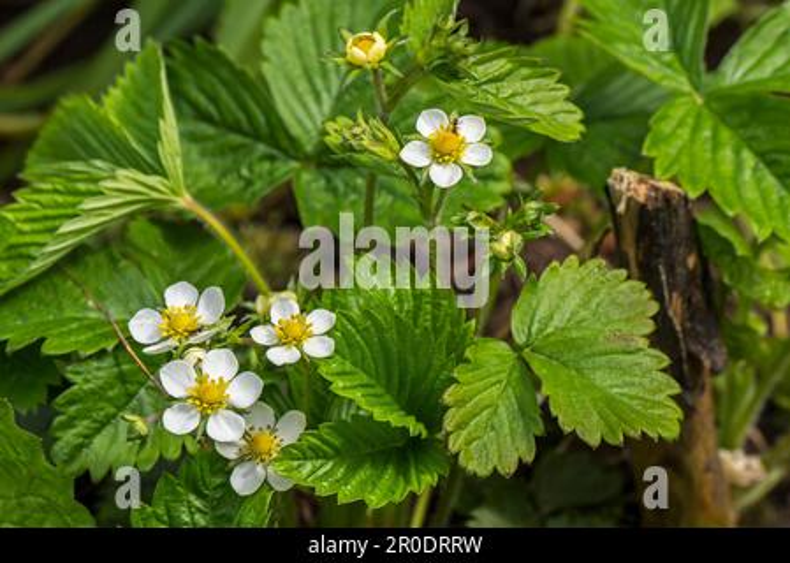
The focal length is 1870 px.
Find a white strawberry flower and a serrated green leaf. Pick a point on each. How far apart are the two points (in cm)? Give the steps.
White strawberry flower: at (210, 394), depth: about 29.5 cm
Serrated green leaf: at (595, 352), depth: about 31.0 cm
Difference across the image: about 6.3 cm
Depth difference = 31.0 - 29.5 = 1.5 cm
Distance = sqrt(difference across the image^2 + depth difference^2) = sqrt(6.3^2 + 1.5^2) = 6.5 cm
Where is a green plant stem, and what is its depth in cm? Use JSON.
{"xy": [372, 175], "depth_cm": 32.4}
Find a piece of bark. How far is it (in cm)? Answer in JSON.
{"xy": [680, 338], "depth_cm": 34.0}
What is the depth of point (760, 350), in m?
0.363
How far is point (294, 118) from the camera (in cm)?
36.6
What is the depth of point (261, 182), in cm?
36.6
